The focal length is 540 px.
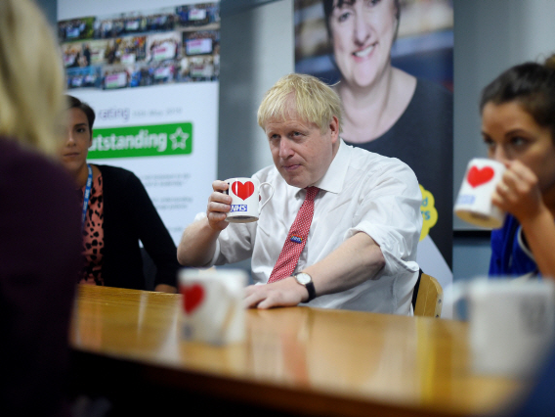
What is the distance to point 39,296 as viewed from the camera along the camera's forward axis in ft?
2.03

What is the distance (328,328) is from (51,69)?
0.65 meters

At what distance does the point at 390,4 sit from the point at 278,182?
1375mm

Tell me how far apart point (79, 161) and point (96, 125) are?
176 cm

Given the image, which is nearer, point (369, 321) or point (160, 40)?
point (369, 321)

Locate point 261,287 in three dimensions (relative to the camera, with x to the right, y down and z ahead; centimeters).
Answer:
(-4, 20, 136)

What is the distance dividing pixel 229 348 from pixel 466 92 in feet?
8.09

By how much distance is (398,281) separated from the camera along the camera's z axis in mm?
1793

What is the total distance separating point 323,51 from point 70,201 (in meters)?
2.62

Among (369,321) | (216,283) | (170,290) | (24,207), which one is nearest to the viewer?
(24,207)

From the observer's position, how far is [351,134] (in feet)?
9.66

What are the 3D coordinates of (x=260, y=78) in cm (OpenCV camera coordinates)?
(-11, -83, 348)

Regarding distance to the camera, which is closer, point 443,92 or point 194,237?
point 194,237

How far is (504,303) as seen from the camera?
636mm

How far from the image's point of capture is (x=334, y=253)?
60.3 inches

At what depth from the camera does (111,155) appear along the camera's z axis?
4057mm

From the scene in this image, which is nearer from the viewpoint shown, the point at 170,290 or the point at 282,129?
the point at 282,129

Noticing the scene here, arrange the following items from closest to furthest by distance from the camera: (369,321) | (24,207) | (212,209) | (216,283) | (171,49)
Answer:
(24,207)
(216,283)
(369,321)
(212,209)
(171,49)

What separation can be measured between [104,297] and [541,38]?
245 cm

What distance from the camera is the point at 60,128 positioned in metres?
0.78

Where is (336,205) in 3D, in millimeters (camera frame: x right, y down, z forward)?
(205, -12, 1867)

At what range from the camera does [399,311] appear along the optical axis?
5.93 ft

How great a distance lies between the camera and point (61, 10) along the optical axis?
4391 mm
